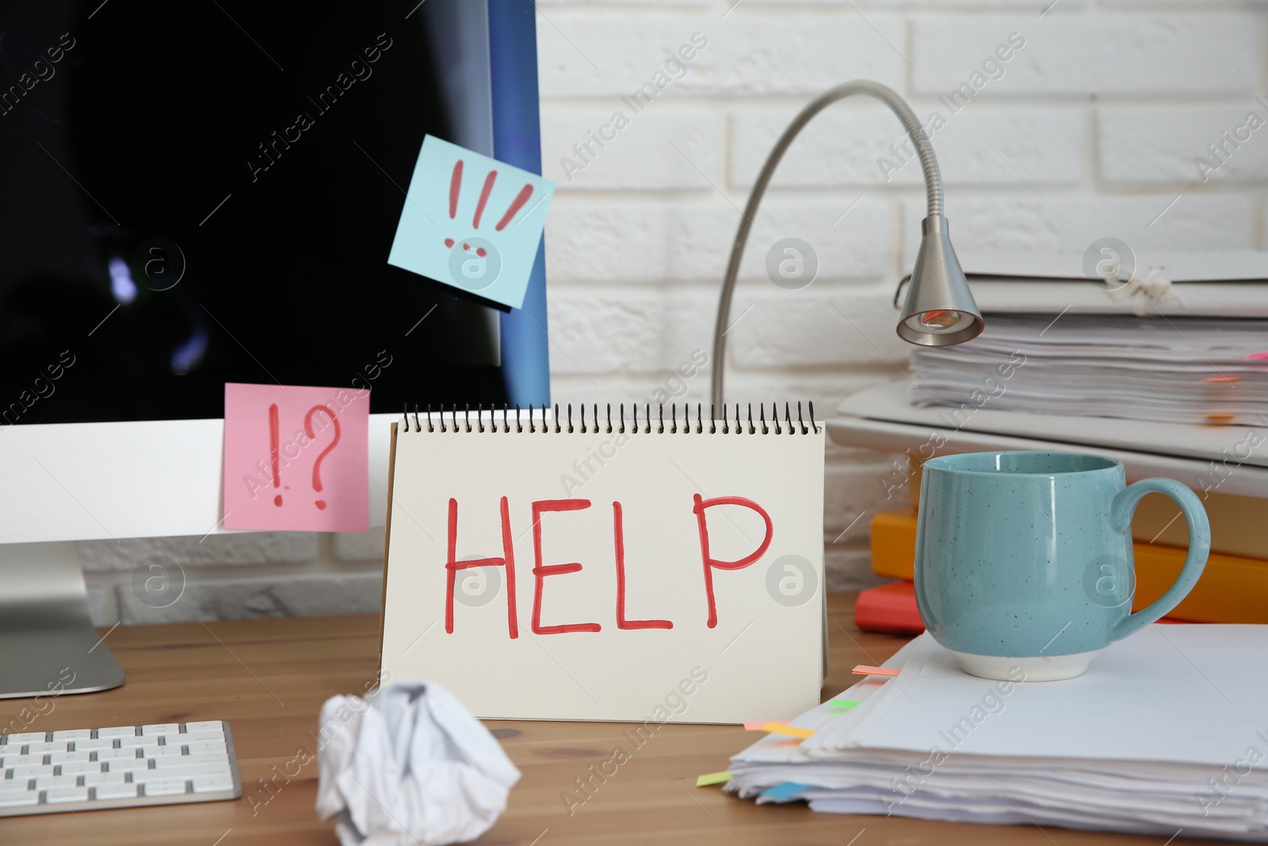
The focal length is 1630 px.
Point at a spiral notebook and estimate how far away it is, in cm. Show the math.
Location: (606, 560)
Opposite edges: (386, 553), (819, 568)
Span in the image = √((819 - 386)² + (568 - 553)²) = 433 px
Actual span ≈ 21.4 cm
Distance from the camera = focal length · actual span / span in the image = 1630 · 21.4 / 433 = 80.6 cm
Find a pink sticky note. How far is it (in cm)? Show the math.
Location: (295, 458)
Opposite edges: (225, 384), (367, 529)
Span in the image = √((367 - 225)² + (529 - 384)²) = 203 px
Actual span ≈ 10.7 cm
Distance from the camera = focal length · actual span / span in the image = 1630 · 10.7 / 203 = 85.9 cm
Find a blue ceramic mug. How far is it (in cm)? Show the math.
Location: (1037, 558)
Opposite edges: (916, 571), (1210, 543)
Span in the image = √((1210 - 916)² + (571 - 543)²) = 295 px
Actual span ≈ 13.8 cm
Distance from the camera = focal length · actual span / span in the image = 1630 · 13.8 / 295 = 76.3 cm
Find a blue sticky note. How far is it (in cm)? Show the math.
Location: (472, 222)
Opposite edges: (415, 165), (528, 279)
Span in the image = √((528 - 415)² + (279 - 165)²) = 161 px
Actual span ≈ 8.7 cm
Distance from the camera = focal length · actual span / span in the image = 1630 · 8.7 / 161 = 88.1 cm
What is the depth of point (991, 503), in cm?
76.2
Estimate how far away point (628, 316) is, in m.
1.108
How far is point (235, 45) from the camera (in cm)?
85.2
